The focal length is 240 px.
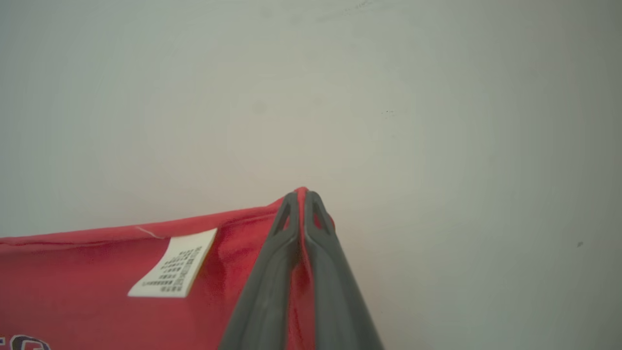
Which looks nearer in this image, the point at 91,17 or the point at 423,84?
the point at 423,84

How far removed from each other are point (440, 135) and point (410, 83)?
6.1 cm

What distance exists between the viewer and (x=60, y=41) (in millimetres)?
275

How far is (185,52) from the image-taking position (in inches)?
10.53

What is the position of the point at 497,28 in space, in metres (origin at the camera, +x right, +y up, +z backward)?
(0.182, 0.162, -0.223)

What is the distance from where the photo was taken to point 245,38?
0.26m

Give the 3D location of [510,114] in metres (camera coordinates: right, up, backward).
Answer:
(0.198, 0.079, -0.230)

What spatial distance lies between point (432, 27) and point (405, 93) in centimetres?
6.9

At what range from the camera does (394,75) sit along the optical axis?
0.790 feet

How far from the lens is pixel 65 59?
0.28 meters

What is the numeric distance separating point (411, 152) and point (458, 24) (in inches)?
5.24

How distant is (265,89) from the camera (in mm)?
267

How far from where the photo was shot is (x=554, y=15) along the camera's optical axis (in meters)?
0.21

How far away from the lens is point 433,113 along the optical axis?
0.24 meters

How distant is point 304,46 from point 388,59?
0.294 feet

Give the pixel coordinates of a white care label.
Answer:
(175, 264)

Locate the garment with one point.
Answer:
[97, 277]
